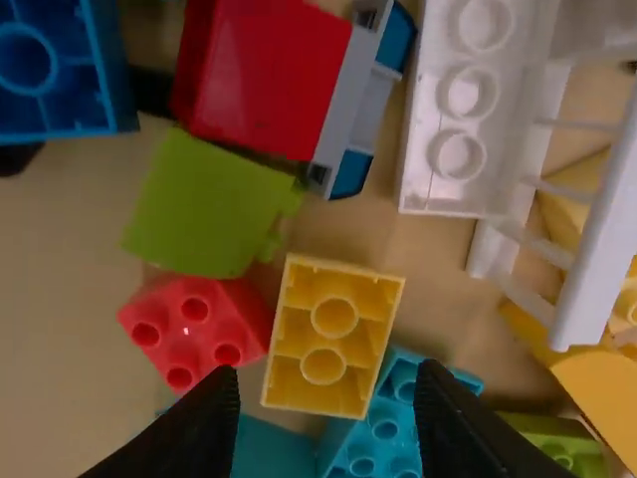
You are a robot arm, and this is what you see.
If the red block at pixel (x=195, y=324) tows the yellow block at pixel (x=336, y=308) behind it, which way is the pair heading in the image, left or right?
left

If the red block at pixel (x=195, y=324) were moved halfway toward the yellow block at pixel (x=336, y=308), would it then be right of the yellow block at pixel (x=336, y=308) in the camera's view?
no

